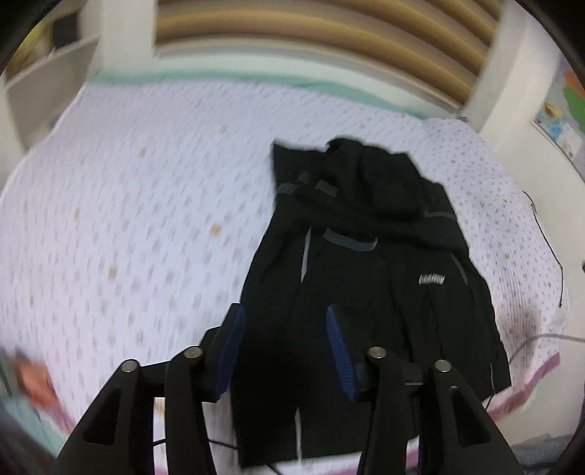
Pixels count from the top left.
Seen from the camera, which is farther off, pixel (195, 75) or the black jacket seen at (366, 263)? Answer in a sentence. My answer is pixel (195, 75).
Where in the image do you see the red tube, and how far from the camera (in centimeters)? The camera can't see the red tube from here.
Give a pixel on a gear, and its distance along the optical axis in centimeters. I can't tell, because I don't see any gear.
